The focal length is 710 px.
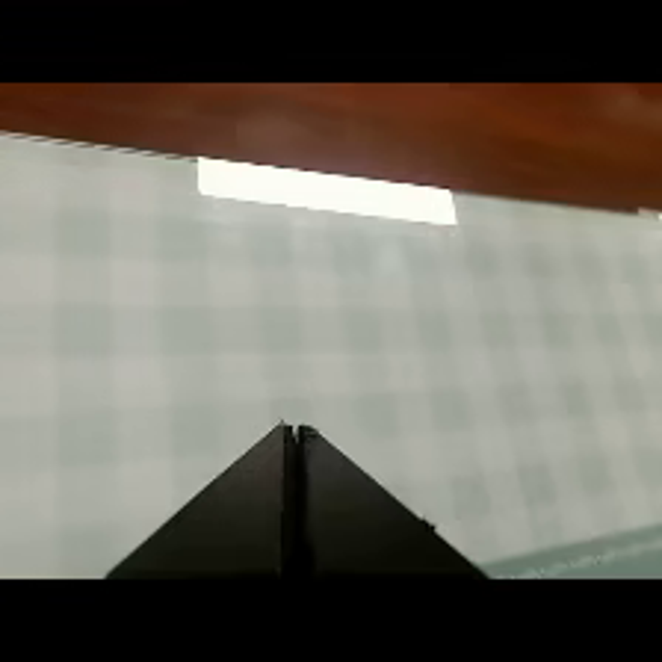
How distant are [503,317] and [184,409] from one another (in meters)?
0.337

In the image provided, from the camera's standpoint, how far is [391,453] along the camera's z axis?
1.907 feet

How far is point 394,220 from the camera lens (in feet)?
2.199

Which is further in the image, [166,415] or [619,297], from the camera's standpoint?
[619,297]

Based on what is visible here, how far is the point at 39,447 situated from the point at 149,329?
11.4 cm

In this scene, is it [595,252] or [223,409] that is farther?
[595,252]

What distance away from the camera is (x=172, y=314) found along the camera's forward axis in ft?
1.753

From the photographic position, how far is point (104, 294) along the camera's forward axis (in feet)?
1.692

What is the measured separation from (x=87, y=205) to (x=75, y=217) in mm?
14

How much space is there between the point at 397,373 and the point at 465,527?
0.457 ft

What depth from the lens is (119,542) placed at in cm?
46.3

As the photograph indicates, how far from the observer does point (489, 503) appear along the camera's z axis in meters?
0.607

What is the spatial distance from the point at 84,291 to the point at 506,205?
1.487 ft

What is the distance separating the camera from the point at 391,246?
657 millimetres

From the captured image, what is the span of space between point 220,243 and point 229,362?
101 mm

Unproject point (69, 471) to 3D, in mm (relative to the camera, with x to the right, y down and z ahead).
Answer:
(-156, 84, 464)

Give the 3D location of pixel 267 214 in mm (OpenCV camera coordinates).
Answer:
(-35, -109, 606)

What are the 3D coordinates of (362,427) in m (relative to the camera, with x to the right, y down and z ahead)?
(0.043, 0.069, 0.577)

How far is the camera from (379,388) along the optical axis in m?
0.597

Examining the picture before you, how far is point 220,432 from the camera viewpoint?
1.706 ft
